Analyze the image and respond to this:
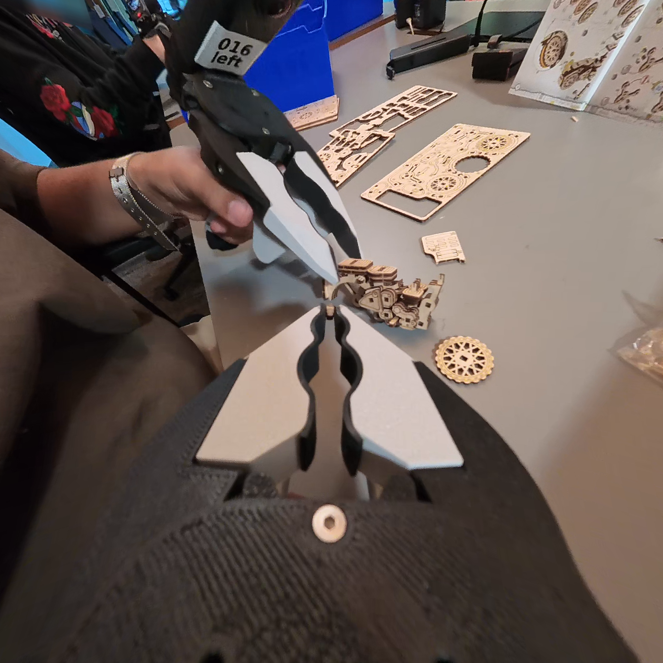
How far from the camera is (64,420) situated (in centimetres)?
16.7

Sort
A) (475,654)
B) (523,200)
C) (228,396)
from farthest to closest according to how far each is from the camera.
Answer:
(523,200)
(228,396)
(475,654)

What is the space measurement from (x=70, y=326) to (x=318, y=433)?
18.8 centimetres

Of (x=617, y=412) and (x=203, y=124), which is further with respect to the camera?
(x=203, y=124)

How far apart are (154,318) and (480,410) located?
0.300 metres

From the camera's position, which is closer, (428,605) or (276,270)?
(428,605)

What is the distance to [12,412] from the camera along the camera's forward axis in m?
0.134

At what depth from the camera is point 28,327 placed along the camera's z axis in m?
0.157

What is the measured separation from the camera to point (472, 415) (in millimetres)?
75

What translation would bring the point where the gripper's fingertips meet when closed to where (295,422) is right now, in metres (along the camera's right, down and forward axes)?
(-0.009, 0.038, -0.080)

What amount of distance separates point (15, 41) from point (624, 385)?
1.193 meters

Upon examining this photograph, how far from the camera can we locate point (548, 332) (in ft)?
0.577

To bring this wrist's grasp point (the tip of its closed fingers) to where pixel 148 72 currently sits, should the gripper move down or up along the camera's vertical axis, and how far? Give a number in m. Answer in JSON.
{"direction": "up", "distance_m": 0.632}

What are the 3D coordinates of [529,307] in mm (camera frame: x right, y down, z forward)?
(134, -16, 188)

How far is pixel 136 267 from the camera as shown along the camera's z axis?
182.5cm

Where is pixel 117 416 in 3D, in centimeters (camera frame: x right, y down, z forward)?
(-14.6, 5.8, 18.9)

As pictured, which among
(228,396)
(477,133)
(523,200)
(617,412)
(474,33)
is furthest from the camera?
(474,33)

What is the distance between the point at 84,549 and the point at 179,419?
0.463ft

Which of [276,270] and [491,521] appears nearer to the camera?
[491,521]

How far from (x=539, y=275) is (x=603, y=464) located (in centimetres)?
12.5

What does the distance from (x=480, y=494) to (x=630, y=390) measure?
0.155 meters

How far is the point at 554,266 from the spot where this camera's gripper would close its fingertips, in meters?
0.171

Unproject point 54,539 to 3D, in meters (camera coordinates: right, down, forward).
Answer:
(-0.136, 0.103, 0.137)

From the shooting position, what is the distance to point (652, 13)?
0.237m

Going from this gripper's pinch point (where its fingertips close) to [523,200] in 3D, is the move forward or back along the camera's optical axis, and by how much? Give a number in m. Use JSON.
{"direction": "forward", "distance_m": 0.092}

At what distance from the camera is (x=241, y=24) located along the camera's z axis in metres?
0.161

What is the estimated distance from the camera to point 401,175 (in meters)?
0.312
